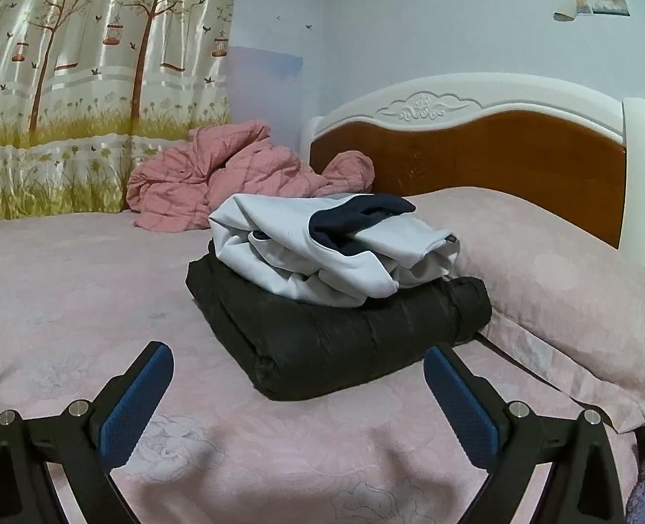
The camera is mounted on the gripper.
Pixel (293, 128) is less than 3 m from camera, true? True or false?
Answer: True.
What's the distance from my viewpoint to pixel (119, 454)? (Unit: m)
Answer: 0.057
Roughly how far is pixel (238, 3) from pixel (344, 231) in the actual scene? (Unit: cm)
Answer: 152.2
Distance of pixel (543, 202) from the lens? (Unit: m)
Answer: 0.548
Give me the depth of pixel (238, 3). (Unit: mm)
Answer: 1028
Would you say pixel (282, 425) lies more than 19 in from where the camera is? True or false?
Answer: False.
